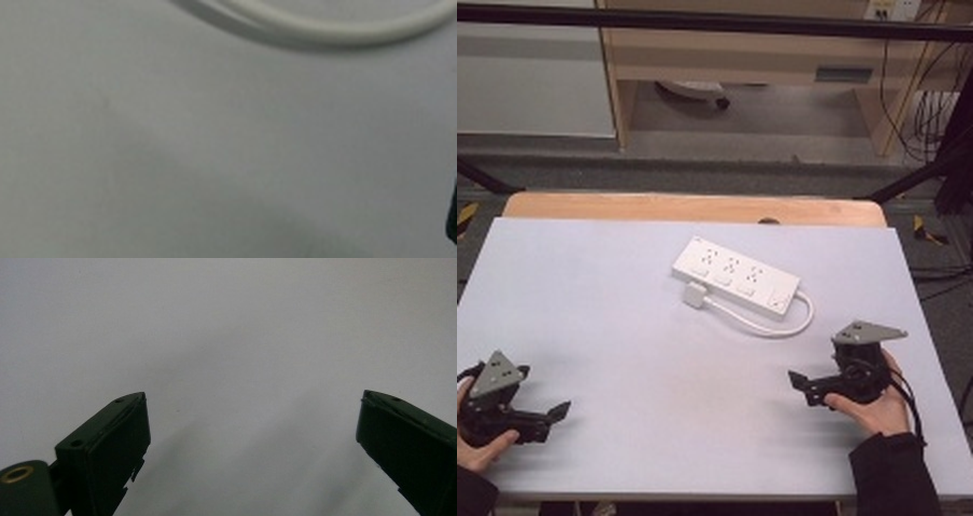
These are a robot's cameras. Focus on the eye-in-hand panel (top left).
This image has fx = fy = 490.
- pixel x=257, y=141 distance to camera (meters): 0.156
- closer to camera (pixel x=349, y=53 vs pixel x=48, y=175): pixel x=48, y=175
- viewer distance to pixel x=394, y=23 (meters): 0.170
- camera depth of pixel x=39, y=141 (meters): 0.154
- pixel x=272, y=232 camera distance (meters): 0.143
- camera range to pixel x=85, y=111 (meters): 0.160
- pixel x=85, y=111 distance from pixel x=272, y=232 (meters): 0.071
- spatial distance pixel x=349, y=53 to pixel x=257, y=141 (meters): 0.047
